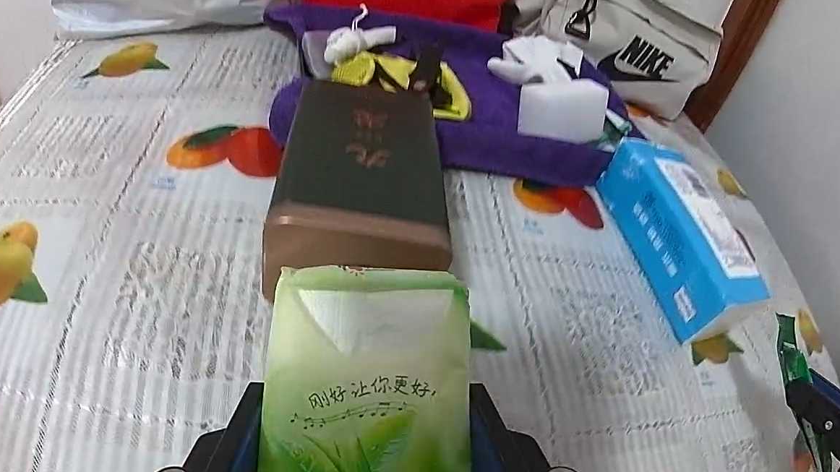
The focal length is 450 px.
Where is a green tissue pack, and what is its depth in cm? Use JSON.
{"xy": [363, 459], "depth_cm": 9.6}
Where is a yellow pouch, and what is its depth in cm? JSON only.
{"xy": [358, 70], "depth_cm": 29.5}
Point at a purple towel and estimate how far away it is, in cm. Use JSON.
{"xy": [487, 142], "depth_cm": 28.9}
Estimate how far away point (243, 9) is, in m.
0.368
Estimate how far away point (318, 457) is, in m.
0.096
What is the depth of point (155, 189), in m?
0.248
